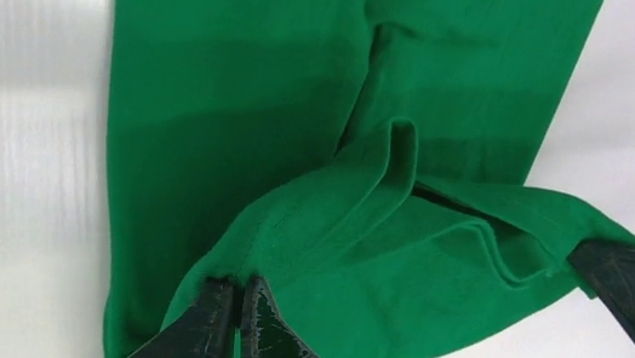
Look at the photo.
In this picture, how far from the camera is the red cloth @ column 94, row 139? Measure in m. I'd need a view that shows the red cloth, and this one doesn't.
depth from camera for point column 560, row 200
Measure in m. 0.240 m
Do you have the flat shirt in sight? Yes
